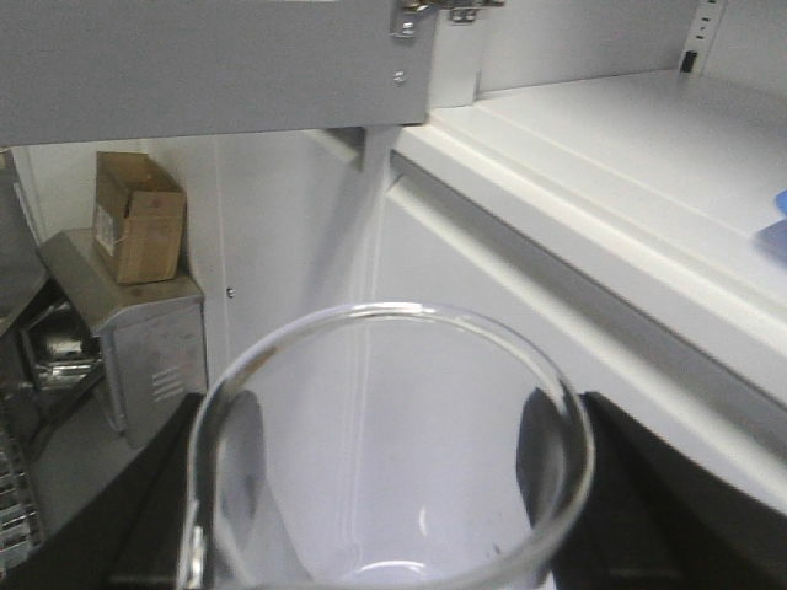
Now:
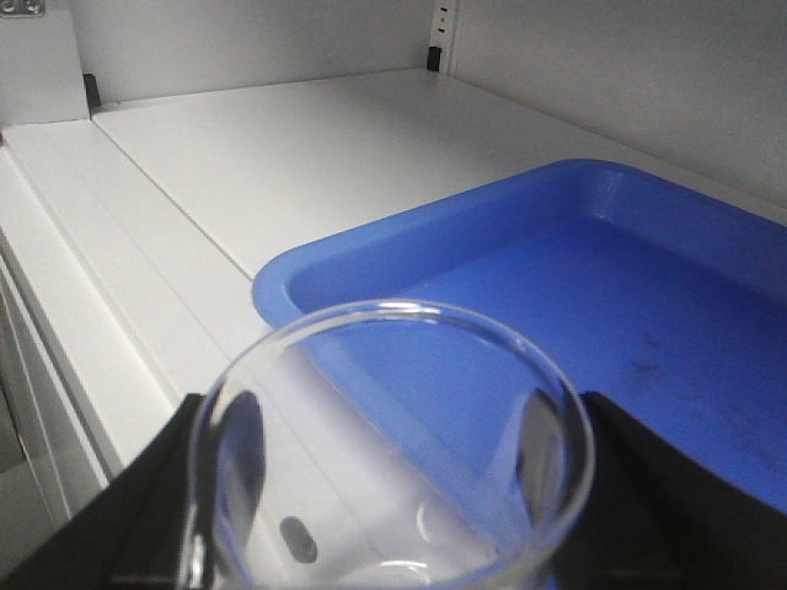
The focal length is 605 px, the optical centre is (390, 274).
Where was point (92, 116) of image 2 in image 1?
[474, 102]
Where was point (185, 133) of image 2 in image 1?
[553, 117]
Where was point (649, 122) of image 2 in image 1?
out of view
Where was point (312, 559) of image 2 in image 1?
out of view
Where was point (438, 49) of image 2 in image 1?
[693, 53]
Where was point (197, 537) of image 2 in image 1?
on the gripper
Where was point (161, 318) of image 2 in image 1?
[689, 240]
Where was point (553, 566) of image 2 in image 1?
on the gripper
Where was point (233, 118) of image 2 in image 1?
[574, 107]
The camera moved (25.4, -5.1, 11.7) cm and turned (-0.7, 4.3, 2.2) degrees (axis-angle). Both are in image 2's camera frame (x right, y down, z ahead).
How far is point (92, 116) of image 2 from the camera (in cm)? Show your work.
Match in image 1: (474, 102)
Lens distortion: small
Corrected for the turn = (474, 102) rotated by (0.7, -4.3, -2.2) degrees = (422, 93)
Disparity in x = 422 - 92 = 330 px
Pixels from centre = 422 - 390 = 32 px
Depth = (focal length × move right - pixels from centre × move ahead) / disparity = (605 × 25.4 - 32 × 11.7) / 330 = (15367 - 374.4) / 330 = 14992.6 / 330 = 45.4 cm
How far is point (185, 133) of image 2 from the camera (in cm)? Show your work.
Match in image 1: (553, 117)
Lens distortion: small
Corrected for the turn = (553, 117) rotated by (0.7, -4.3, -2.2) degrees = (499, 107)
Disparity in x = 499 - 185 = 314 px
Pixels from centre = 499 - 390 = 109 px
Depth = (focal length × move right - pixels from centre × move ahead) / disparity = (605 × 25.4 - 109 × 11.7) / 314 = (15367 - 1275.3) / 314 = 14091.7 / 314 = 44.9 cm
